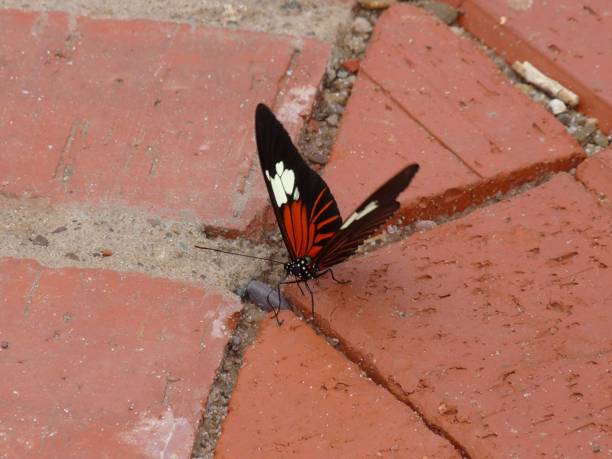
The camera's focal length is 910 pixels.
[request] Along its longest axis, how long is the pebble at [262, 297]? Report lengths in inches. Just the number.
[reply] 0.7
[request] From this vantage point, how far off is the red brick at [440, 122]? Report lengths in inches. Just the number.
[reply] 12.9
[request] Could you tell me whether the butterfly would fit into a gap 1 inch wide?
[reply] nope
